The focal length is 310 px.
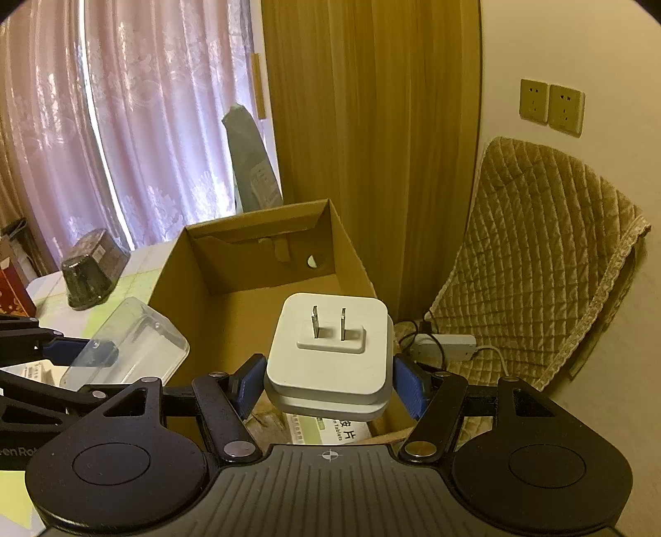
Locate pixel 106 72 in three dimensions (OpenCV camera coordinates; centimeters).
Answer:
(-102.2, -97.6, 86.5)

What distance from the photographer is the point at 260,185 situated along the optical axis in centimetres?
47.0

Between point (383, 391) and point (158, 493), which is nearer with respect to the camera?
point (158, 493)

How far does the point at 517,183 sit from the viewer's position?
1.697ft

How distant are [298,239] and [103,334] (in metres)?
0.312

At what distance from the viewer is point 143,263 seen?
57.4cm

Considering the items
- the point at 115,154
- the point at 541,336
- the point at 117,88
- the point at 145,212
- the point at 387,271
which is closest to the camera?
the point at 541,336

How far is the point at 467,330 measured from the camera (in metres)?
0.731

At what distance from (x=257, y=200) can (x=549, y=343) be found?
1.859 feet

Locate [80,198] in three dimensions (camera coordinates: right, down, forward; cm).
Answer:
(-129.0, -45.1, 115.8)

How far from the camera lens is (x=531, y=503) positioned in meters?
0.035

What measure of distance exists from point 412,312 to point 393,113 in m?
0.620

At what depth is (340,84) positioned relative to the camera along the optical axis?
52.7cm

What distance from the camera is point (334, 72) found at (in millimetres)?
508

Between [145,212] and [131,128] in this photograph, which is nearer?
[131,128]

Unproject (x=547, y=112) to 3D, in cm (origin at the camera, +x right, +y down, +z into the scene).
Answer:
(42.3, -33.8, 41.9)

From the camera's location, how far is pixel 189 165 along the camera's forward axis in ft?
4.212

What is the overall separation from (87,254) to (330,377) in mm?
593

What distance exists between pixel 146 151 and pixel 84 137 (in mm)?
356

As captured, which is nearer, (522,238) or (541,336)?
(541,336)

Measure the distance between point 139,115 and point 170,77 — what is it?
22.7cm

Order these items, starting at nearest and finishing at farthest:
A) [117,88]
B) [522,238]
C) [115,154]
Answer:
[522,238] → [117,88] → [115,154]

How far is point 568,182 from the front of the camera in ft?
1.272
